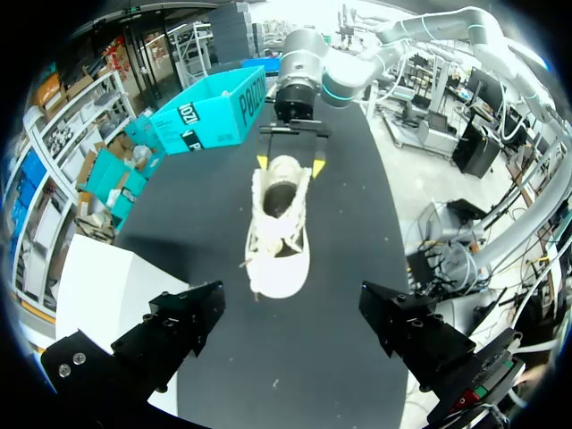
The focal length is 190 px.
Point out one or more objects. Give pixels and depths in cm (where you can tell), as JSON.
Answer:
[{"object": "black table", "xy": [357, 223], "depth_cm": 33.1}, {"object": "teal shoebox", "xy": [210, 113], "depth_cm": 40.1}, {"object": "white box", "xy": [99, 286]}, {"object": "cream canvas shoe", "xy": [280, 231], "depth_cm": 24.6}]

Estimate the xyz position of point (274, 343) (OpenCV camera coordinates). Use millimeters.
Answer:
(-24, 180, 232)

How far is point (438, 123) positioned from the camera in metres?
1.267

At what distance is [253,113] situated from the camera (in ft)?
1.777

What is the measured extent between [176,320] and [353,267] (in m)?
0.277

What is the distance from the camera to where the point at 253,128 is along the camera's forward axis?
541 millimetres

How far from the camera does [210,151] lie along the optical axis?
49.3cm

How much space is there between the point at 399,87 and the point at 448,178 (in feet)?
5.792

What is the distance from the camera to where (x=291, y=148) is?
0.464m

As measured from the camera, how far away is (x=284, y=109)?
28.8cm

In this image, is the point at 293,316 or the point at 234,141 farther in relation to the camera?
the point at 234,141

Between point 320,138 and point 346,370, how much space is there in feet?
1.282

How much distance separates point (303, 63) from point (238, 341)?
1.684ft

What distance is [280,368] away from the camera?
20.9 cm

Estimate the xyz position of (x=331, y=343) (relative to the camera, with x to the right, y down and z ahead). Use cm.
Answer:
(5.7, 17.9, 22.6)

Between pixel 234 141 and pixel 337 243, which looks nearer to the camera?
pixel 337 243

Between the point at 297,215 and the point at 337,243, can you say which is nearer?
the point at 297,215

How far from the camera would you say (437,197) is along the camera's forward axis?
48.64 inches
